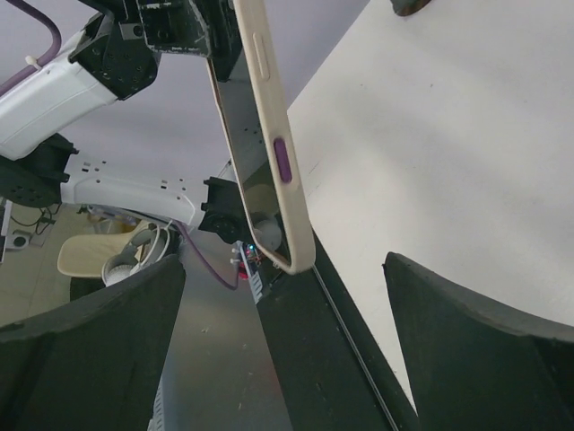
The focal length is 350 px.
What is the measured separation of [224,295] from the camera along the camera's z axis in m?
0.70

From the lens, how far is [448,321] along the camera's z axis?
0.299 feet

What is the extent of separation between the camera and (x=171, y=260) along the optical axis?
0.446ft

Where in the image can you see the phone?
(269, 153)

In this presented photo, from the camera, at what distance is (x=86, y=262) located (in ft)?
7.26

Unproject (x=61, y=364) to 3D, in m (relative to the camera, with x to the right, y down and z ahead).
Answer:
(-0.046, 0.029, 0.070)

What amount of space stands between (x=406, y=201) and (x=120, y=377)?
415mm

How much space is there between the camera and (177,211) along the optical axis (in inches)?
20.39

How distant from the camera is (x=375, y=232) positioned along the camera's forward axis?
473 millimetres

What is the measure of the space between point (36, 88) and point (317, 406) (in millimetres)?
471

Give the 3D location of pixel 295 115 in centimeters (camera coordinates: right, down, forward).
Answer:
(1.6, -21.9, 73.1)

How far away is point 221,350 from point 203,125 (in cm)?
49.2

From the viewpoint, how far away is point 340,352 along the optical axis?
0.44m

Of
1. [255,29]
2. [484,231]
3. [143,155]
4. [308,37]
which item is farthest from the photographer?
[143,155]

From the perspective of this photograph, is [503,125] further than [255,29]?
Yes

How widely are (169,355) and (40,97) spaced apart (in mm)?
606

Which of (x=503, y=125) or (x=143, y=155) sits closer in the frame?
(x=503, y=125)

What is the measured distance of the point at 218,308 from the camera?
695mm
